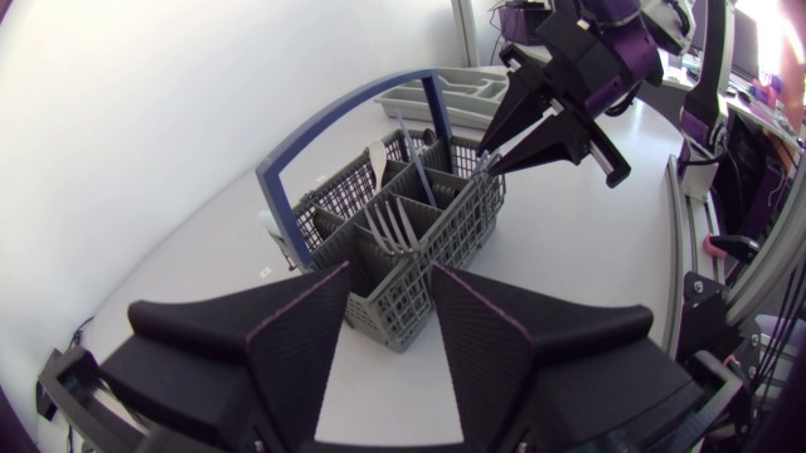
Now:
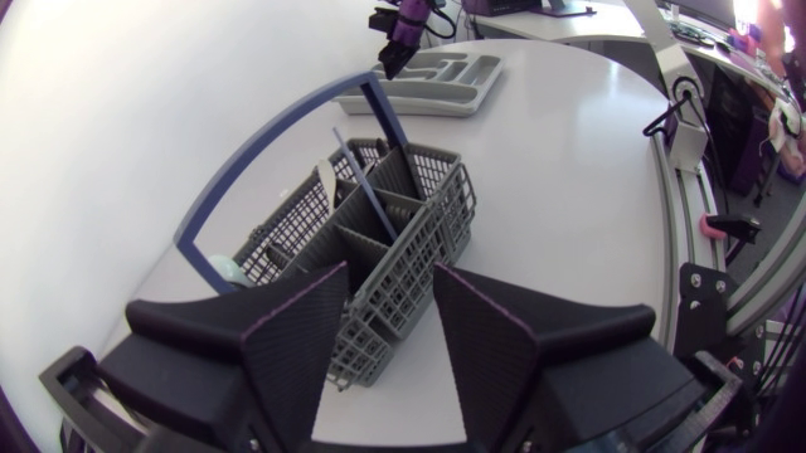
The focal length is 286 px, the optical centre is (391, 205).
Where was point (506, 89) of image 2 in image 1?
hidden
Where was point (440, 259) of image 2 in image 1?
[472, 241]
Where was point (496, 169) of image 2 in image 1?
[524, 178]
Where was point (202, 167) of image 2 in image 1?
[240, 143]
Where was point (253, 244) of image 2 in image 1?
[304, 207]
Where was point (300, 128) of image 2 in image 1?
[340, 123]
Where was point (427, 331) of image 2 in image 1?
hidden
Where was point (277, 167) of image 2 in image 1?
[316, 154]
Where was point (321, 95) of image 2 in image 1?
[398, 78]
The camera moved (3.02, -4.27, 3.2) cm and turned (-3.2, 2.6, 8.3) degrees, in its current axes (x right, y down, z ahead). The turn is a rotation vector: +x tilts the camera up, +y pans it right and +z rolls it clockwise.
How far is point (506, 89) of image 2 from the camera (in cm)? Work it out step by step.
In image 1: hidden, so can't triangulate
Depth by eye ≈ 54.5 cm
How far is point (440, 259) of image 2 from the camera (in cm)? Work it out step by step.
In image 1: (472, 241)
Lens distortion: small
Corrected for the turn = (472, 241) rotated by (3.2, -2.6, -8.3) degrees = (461, 214)
Disparity in y = 214 − 259 = -45 px
Pixels from centre = 214 − 205 = 9 px
Depth = (focal length × move down − pixels from centre × move ahead) ÷ disparity = (286 × (-4.27) − 9 × 3.2) ÷ (-45) = (-1221.22 − 28.8) ÷ (-45) = -1250.02 ÷ (-45) = 27.8 cm
